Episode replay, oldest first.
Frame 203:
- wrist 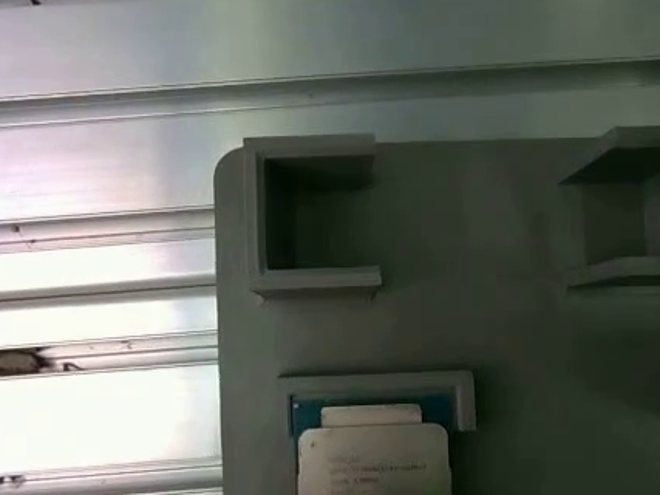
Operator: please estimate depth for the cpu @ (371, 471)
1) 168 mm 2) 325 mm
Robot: 1
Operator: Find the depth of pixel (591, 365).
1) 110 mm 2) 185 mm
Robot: 2
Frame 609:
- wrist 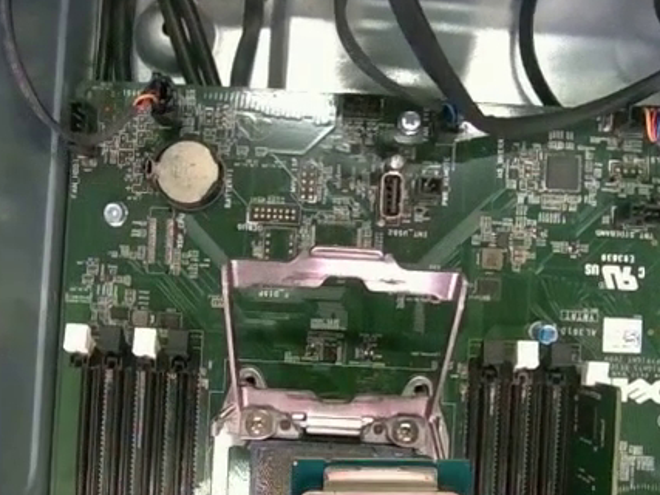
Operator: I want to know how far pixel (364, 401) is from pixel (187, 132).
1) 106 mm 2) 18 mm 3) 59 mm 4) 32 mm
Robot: 1
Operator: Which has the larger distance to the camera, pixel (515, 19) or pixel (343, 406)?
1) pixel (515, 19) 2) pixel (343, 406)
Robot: 1
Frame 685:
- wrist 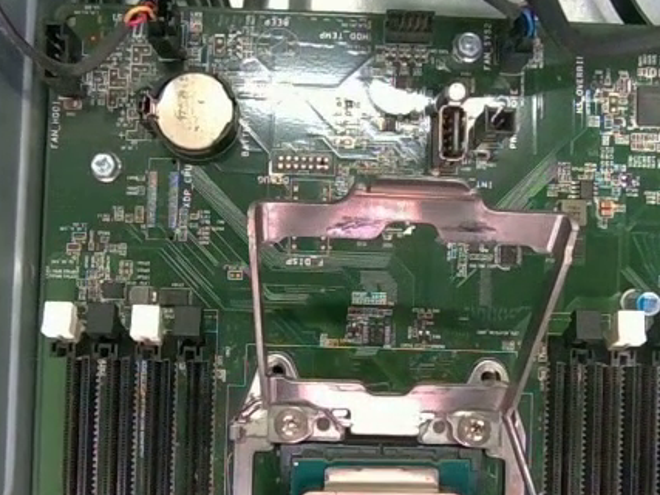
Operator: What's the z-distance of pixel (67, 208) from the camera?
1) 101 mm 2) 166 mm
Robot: 2
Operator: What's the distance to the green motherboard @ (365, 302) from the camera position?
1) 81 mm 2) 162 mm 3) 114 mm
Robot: 2
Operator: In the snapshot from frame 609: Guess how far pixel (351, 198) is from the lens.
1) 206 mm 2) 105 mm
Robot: 1
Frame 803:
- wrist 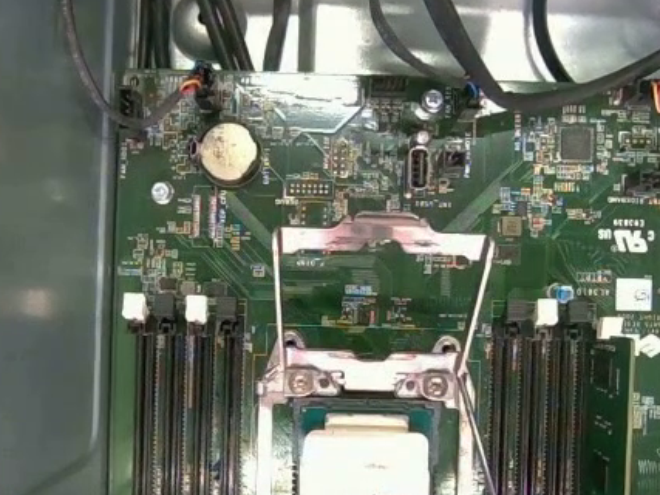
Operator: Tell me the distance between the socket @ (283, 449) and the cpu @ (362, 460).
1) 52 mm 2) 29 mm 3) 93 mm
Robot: 2
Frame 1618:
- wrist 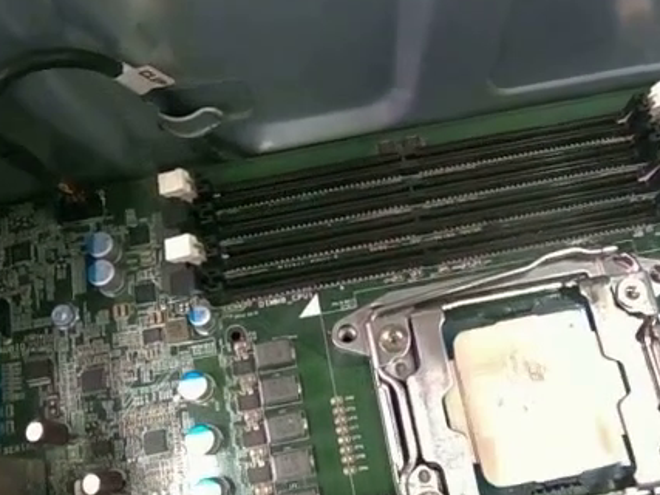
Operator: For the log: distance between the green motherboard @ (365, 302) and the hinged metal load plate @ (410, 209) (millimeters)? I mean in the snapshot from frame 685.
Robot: 27 mm
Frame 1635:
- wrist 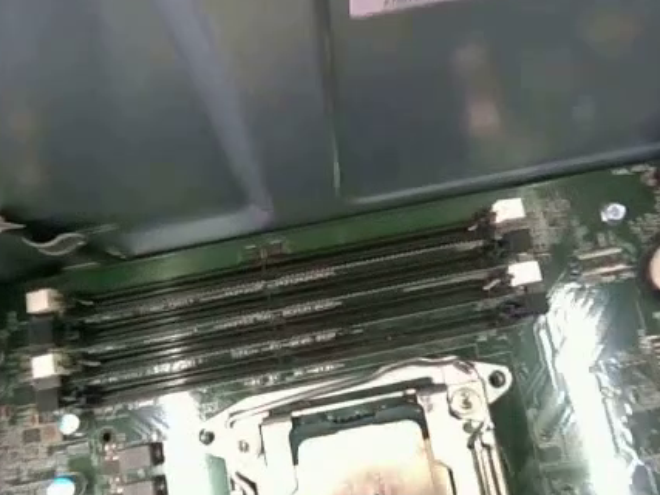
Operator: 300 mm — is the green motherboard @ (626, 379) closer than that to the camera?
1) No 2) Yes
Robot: 2
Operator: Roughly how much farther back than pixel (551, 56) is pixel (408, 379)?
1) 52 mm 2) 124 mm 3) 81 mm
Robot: 1
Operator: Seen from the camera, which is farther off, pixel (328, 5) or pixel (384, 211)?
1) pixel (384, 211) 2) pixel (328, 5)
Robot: 1
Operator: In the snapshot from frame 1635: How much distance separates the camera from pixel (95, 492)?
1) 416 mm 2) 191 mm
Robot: 2
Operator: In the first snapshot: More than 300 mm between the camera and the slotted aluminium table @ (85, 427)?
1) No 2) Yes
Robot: 1
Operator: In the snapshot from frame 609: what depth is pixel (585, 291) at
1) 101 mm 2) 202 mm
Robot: 2
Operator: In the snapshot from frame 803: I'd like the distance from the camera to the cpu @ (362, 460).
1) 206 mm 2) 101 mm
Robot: 1
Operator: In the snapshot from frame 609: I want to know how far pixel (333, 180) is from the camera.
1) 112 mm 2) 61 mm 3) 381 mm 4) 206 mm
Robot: 4
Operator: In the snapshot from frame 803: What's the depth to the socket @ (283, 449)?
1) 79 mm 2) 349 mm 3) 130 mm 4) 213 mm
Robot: 4
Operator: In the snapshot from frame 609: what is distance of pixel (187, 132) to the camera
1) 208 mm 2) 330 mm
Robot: 1
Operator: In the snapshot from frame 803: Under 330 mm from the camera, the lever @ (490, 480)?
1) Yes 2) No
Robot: 1
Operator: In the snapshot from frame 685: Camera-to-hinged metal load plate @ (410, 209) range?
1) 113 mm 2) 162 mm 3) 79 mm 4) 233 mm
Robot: 2
